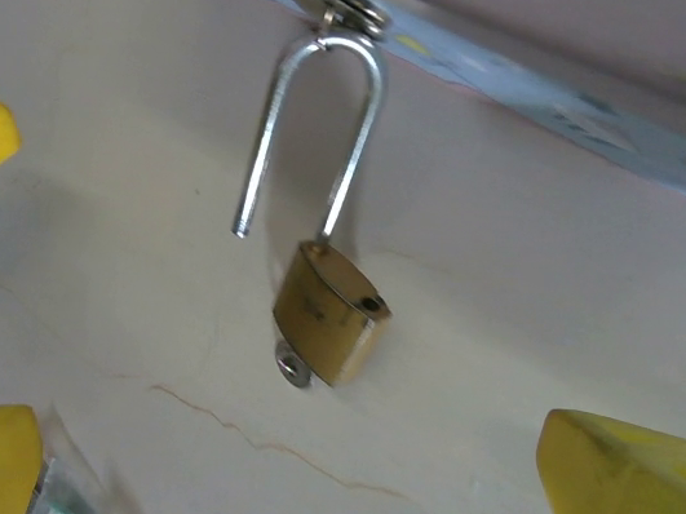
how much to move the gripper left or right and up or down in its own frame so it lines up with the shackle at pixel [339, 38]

The in-plane displacement from the gripper axis to the shackle at pixel [339, 38] amounts to 0.9 cm right and 6.5 cm up.

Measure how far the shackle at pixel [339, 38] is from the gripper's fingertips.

roughly 7.7 cm

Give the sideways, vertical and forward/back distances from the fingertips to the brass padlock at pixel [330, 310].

1.0 cm right, 0.4 cm up and 3.5 cm forward, relative to the hand.

